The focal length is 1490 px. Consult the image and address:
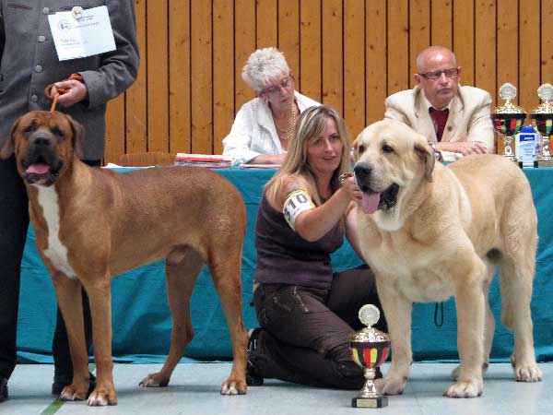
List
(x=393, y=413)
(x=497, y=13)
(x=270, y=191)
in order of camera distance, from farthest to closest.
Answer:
(x=497, y=13)
(x=270, y=191)
(x=393, y=413)

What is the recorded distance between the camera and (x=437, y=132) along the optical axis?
28.7 ft

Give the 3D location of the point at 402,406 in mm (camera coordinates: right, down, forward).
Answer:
(449, 709, 5331)

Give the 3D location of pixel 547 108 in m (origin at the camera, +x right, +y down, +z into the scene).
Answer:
(1.40, -0.51, 7.70)

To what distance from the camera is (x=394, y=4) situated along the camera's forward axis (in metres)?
12.5

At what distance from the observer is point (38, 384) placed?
6.39 m

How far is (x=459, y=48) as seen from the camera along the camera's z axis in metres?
12.5

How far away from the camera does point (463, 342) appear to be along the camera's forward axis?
548 cm

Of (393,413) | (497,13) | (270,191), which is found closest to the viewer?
(393,413)

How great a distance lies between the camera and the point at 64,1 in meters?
5.71

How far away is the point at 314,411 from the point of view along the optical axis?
5.23m

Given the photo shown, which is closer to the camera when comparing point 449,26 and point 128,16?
point 128,16

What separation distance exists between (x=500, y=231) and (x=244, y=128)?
10.0 ft

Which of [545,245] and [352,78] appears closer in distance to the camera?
[545,245]

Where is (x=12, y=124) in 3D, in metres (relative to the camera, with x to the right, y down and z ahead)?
(-1.00, -0.32, 5.66)

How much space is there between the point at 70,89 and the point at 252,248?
195 centimetres

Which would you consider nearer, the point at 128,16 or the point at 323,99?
the point at 128,16

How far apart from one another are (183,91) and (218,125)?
0.42 m

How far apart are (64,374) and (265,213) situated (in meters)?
1.12

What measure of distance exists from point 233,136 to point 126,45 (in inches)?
121

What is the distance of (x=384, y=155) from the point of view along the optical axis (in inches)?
204

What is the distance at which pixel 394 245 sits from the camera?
17.8 ft

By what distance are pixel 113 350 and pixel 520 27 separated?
247 inches
